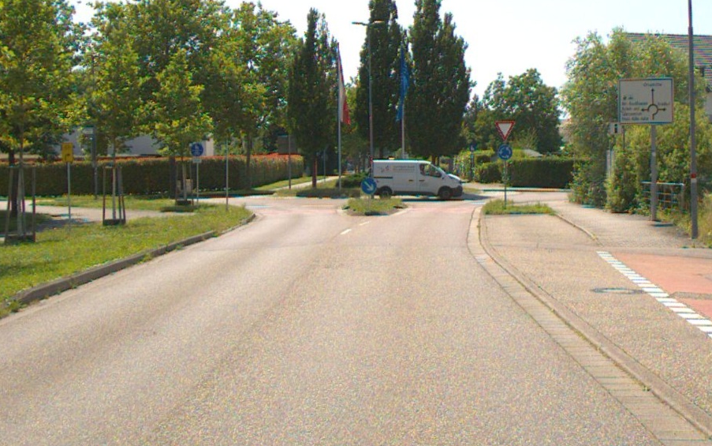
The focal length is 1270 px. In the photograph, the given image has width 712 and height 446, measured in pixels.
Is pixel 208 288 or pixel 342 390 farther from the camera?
pixel 208 288

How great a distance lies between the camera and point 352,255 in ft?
77.5

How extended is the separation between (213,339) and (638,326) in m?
4.22

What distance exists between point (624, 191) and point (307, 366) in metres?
33.9

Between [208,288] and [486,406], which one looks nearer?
[486,406]

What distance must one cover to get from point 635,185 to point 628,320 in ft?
97.8

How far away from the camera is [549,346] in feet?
37.5

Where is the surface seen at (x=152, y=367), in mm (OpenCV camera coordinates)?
(-1625, 1099, 10419)

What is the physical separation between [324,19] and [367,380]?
6584cm

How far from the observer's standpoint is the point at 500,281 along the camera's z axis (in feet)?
60.2

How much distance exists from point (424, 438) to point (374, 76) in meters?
72.0

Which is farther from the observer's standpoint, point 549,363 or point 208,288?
point 208,288

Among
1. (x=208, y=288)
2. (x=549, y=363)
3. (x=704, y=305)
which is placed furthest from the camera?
(x=208, y=288)

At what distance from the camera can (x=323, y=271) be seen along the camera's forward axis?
19952 mm

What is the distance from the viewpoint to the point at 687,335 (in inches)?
469

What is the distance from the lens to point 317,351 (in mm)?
11103

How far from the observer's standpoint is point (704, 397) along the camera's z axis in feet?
28.4

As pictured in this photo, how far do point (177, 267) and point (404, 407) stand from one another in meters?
14.0

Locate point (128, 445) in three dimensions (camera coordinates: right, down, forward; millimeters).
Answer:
(-1262, 1176, 7243)

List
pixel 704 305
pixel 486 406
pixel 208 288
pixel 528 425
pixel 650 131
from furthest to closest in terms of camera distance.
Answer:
pixel 650 131 > pixel 208 288 > pixel 704 305 > pixel 486 406 > pixel 528 425

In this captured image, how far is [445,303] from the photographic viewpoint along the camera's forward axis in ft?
50.0

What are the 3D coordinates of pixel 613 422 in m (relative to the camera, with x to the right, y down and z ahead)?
(1.60, 1.18, 7.88)

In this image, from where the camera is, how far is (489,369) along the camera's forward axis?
33.1 ft
